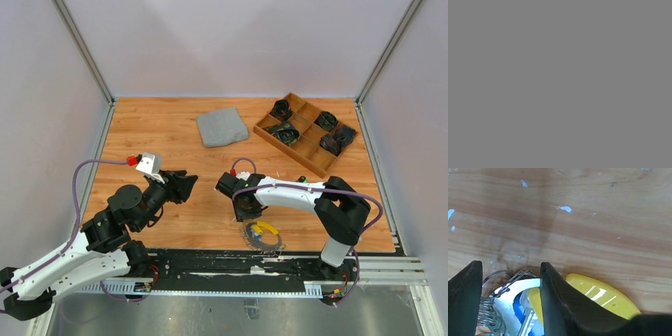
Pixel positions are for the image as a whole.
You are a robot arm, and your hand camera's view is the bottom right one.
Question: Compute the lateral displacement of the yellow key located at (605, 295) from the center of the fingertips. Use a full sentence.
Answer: Lining my fingers up with the yellow key located at (605, 295) takes a sideways move of 5.9 cm to the right.

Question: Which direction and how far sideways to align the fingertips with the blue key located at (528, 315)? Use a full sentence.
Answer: For the fingers to line up with the blue key located at (528, 315), the hand should shift 1.1 cm to the right.

